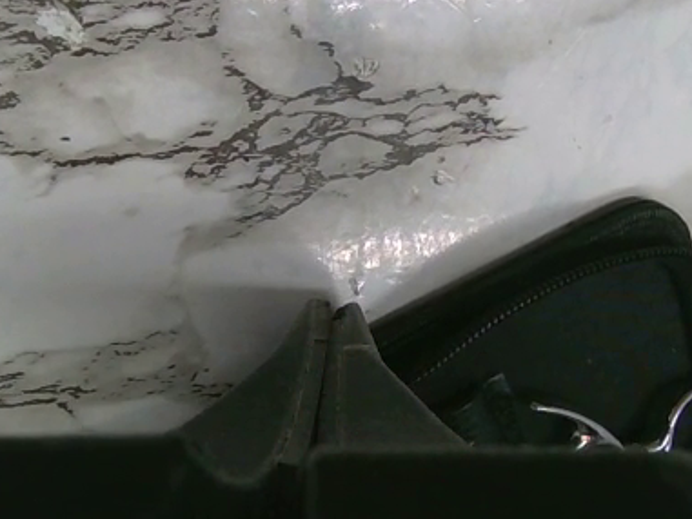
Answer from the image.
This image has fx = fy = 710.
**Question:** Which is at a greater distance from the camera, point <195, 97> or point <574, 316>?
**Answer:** point <574, 316>

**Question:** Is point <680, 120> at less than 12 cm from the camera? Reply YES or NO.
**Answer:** NO

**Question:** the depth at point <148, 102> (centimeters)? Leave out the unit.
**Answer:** 12.8

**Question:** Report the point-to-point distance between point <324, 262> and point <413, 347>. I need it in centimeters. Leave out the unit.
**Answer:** 2.8

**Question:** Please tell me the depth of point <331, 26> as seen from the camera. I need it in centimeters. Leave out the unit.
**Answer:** 13.4

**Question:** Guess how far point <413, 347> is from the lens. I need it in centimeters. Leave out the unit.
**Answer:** 15.8

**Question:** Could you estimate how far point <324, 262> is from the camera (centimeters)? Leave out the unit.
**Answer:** 15.0

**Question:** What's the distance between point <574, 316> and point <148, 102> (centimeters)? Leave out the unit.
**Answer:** 10.7

